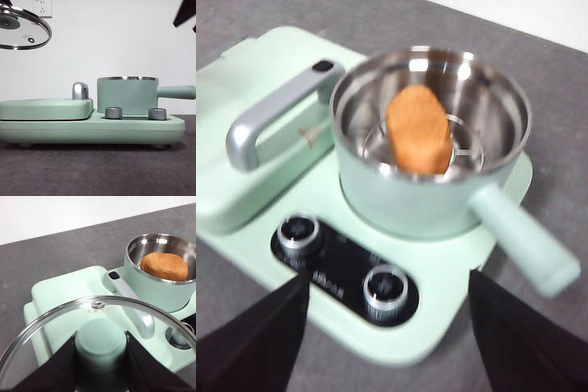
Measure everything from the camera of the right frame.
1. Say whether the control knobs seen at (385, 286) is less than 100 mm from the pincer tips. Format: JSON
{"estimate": false}
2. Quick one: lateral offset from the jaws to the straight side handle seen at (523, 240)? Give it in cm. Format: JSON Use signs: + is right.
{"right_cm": 8.9}
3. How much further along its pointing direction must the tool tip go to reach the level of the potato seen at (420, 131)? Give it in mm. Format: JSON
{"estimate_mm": 175}
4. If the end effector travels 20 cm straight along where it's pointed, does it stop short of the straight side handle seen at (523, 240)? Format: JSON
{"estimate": false}
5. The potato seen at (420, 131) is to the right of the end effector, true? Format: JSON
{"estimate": true}
